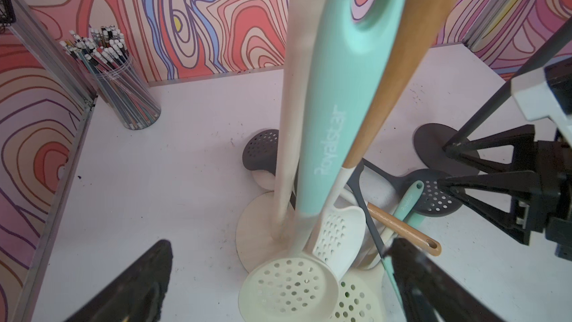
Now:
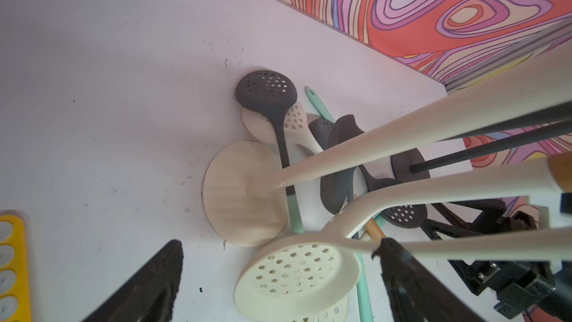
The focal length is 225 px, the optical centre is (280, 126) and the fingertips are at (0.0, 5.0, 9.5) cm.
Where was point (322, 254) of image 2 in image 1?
[300, 267]
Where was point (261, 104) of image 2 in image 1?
[259, 162]
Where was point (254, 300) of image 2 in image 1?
out of view
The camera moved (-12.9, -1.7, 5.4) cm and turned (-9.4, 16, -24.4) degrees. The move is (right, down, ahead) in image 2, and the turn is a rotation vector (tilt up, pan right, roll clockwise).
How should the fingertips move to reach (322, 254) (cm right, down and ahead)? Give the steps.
Same point in image 1: (300, 267)
Lens distortion: small
Without the rotation = (300, 267) rotated by (9.4, -16, 24.4) degrees = (188, 209)
Shift in x = 188 - 322 = -134 px
Pixels from centre = 188 - 280 = -92 px
Depth = (focal length · move right - pixels from centre · move ahead) / shift = (225 · (-12.9) - (-92) · 5.4) / (-134) = (-2902.5 - (-496.8)) / (-134) = -2405.7 / (-134) = 18.0 cm
Right of the camera ≈ 3.4 cm
Down from the camera ≈ 9.7 cm
Offset = (right, down, depth) - fingertips = (3.4, 9.7, 18.0) - (0.0, 5.0, 9.5) = (3.4, 4.7, 8.5) cm
Between the fingers? no
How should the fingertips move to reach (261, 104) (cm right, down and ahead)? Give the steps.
Same point in image 1: (259, 162)
Lens distortion: small
Without the rotation = (259, 162) rotated by (9.4, -16, 24.4) degrees = (188, 100)
Shift in x = 188 - 261 = -73 px
Pixels from centre = 188 - 280 = -92 px
Depth = (focal length · move right - pixels from centre · move ahead) / shift = (225 · (-12.9) - (-92) · 5.4) / (-73) = (-2902.5 - (-496.8)) / (-73) = -2405.7 / (-73) = 33.0 cm
Right of the camera ≈ -2.7 cm
Down from the camera ≈ -3.0 cm
Offset = (right, down, depth) - fingertips = (-2.7, -3.0, 33.0) - (0.0, 5.0, 9.5) = (-2.7, -8.0, 23.5) cm
Between the fingers? no
